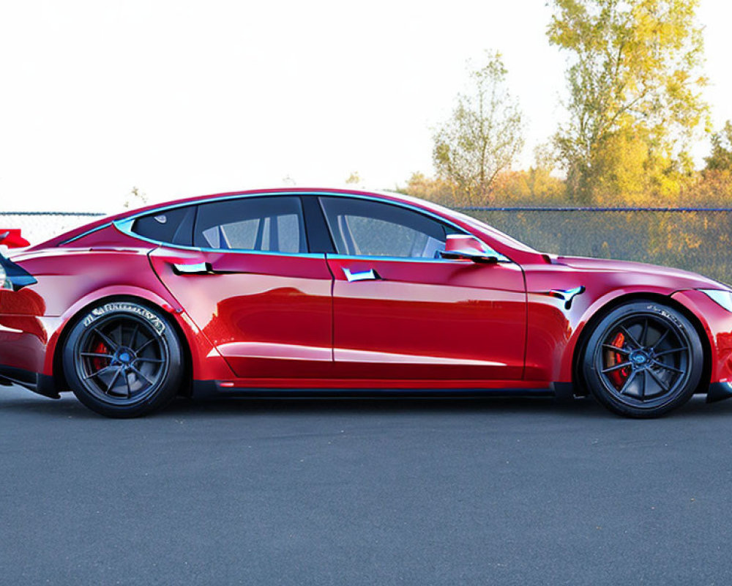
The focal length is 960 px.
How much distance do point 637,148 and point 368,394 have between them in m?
44.4

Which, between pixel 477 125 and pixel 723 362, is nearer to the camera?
pixel 723 362

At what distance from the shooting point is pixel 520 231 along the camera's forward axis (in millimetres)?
16078

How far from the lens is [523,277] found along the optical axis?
6.17 metres

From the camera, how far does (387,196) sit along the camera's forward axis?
6441 mm

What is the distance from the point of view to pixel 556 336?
616cm

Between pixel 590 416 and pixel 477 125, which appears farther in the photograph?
pixel 477 125

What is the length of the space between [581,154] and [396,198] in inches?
1692

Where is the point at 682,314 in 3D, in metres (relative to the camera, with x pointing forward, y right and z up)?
(6.25, 2.07, -0.14)

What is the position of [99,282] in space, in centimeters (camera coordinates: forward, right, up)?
(618, -172, 7)

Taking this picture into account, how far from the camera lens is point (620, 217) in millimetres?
16641

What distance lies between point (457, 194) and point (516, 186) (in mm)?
3381

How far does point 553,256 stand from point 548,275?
252 mm

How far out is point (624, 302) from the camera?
20.5 ft

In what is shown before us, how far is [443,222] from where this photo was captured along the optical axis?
6375 millimetres

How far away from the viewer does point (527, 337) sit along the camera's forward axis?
20.1 feet

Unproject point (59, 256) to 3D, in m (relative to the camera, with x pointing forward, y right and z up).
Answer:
(6.29, -2.01, 0.24)

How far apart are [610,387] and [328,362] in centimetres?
183

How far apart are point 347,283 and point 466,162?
143 ft

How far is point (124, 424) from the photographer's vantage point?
19.9 ft
